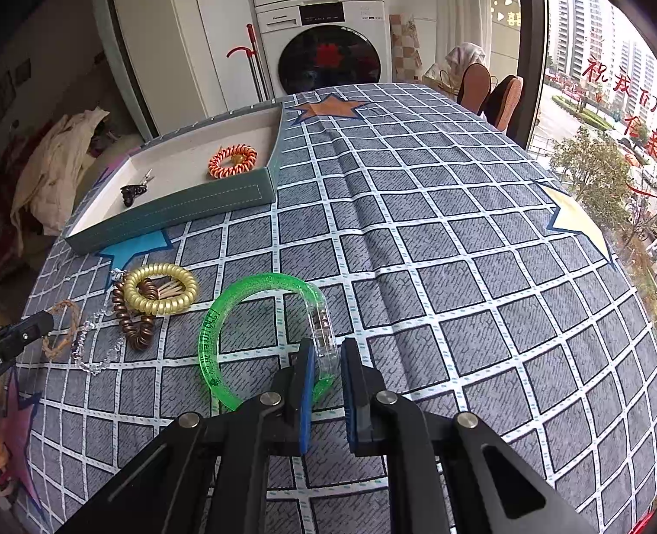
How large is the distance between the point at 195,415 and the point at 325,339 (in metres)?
0.069

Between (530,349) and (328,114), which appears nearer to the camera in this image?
(530,349)

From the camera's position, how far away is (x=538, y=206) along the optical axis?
0.195 meters

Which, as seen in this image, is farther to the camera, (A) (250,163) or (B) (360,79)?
(B) (360,79)

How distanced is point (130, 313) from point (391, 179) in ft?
0.816

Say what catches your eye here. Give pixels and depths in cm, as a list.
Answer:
- grey checked cloth (441, 266): 16.3 cm

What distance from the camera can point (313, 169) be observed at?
254 millimetres

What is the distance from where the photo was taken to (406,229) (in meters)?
0.189

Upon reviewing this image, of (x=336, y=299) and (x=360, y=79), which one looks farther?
(x=360, y=79)

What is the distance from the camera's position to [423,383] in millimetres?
120

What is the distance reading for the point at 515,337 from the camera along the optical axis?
4.97 inches

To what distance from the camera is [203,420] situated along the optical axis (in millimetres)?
61

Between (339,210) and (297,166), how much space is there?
0.092 meters

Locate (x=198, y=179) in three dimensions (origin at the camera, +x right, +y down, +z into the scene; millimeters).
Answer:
(-152, -104, 275)

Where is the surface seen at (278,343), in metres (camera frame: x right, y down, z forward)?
(-0.028, 0.043, 0.144)

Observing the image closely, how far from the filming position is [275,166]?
230 millimetres

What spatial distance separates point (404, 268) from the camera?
166 millimetres

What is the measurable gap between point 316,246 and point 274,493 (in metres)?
0.156
